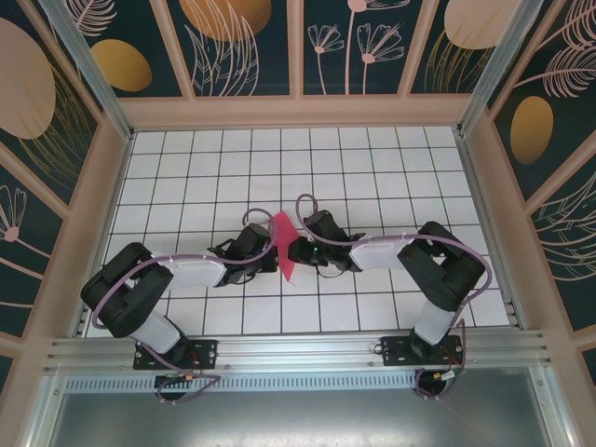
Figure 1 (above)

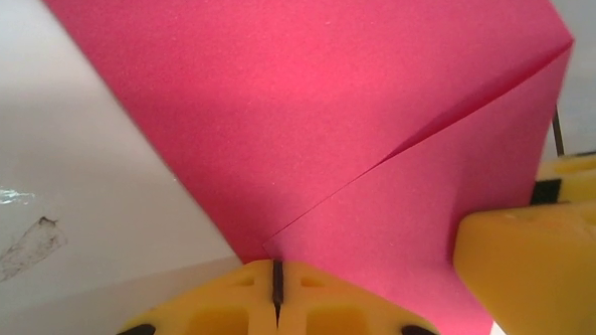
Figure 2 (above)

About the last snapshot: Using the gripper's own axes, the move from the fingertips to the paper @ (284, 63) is zero centimetres right, five centimetres up and three centimetres forward.
